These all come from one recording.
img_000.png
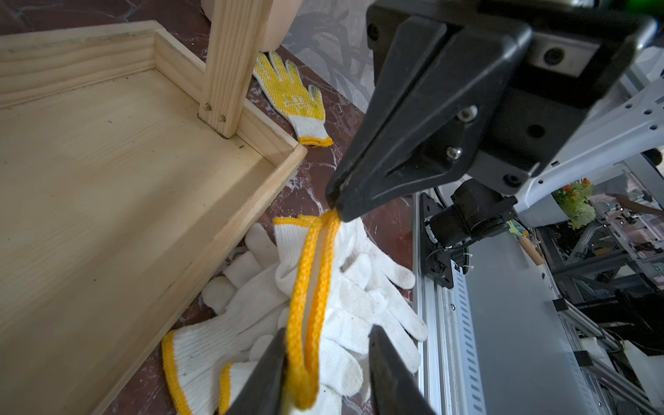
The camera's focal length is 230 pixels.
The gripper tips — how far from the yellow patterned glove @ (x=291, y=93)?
About 444 millimetres.
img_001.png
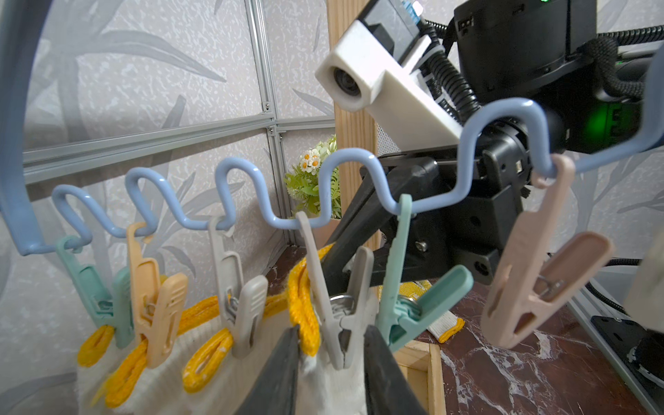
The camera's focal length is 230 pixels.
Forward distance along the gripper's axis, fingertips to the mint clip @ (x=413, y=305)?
About 18 millimetres.
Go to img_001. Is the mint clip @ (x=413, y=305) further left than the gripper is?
Nope.
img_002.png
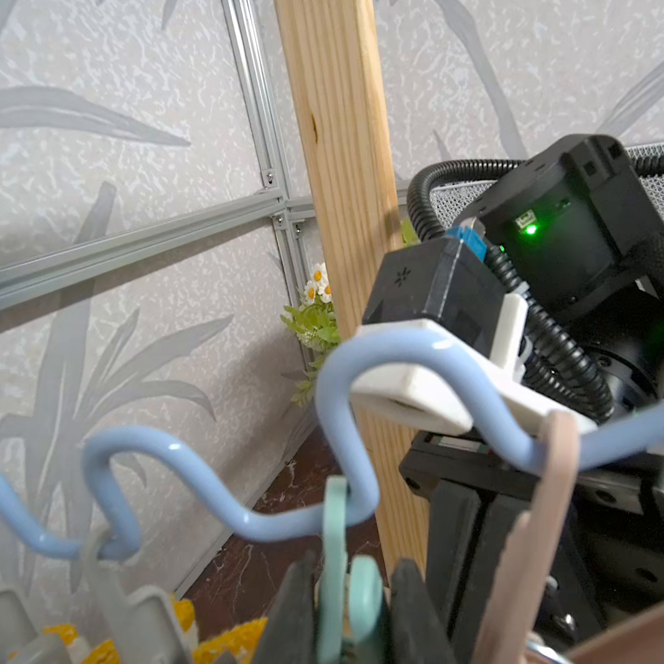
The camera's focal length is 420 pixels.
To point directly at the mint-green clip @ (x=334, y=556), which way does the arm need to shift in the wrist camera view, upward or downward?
Up.
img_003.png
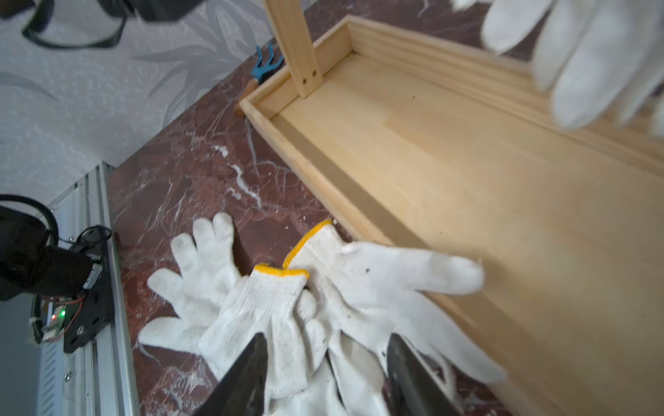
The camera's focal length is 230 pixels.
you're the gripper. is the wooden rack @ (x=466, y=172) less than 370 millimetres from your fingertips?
Yep.
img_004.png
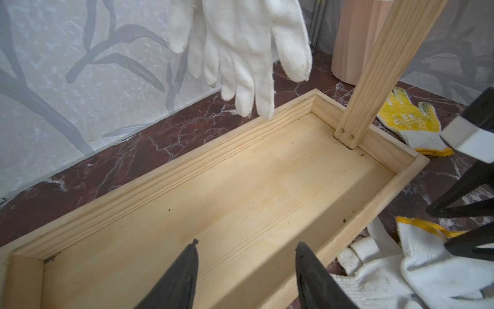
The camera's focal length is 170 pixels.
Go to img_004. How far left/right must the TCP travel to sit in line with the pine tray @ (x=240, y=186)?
Left by 10 millimetres.
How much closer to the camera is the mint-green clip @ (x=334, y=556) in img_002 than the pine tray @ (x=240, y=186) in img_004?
228 millimetres.
